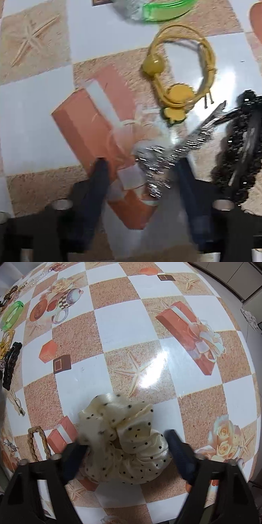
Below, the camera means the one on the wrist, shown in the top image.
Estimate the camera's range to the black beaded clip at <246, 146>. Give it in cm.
Around 12.0 cm.
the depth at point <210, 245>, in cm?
Around 6.9 cm.
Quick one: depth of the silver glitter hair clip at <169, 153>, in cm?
Around 13.0 cm.
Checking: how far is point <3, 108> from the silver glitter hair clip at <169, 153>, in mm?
Around 120 mm.
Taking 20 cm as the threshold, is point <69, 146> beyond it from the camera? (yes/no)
No.
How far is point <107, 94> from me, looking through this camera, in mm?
Around 136 mm.
